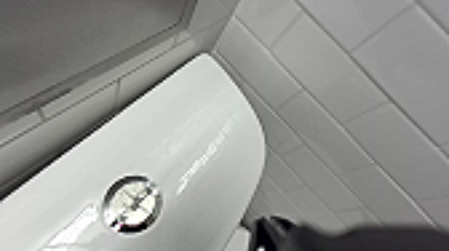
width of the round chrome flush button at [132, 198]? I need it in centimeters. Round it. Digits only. 6
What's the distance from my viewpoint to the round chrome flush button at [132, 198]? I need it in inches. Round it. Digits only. 11
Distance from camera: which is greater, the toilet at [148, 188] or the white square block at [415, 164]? white square block
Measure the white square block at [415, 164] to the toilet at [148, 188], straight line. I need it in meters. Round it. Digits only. 0.36
